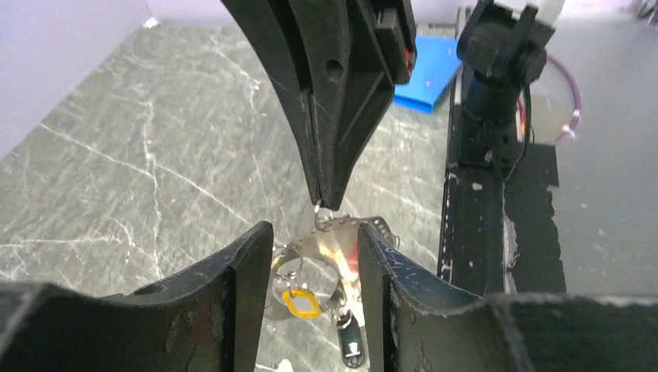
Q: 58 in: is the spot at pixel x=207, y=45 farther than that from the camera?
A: No.
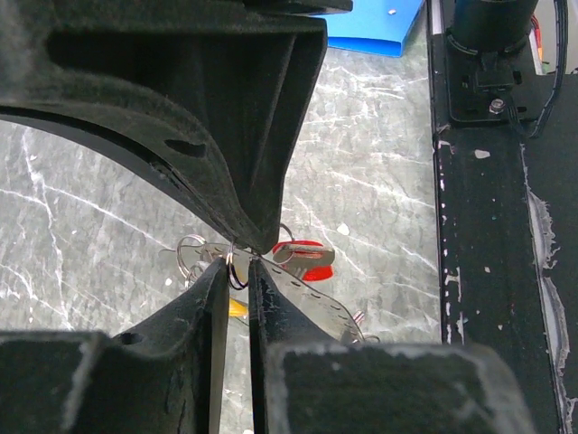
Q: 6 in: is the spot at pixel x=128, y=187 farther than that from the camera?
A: Yes.
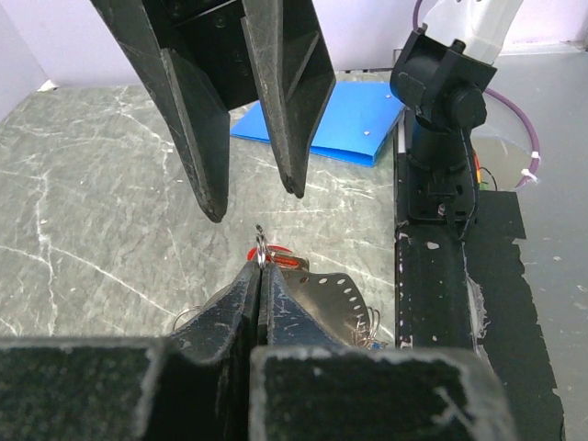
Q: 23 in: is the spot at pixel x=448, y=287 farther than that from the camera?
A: No.
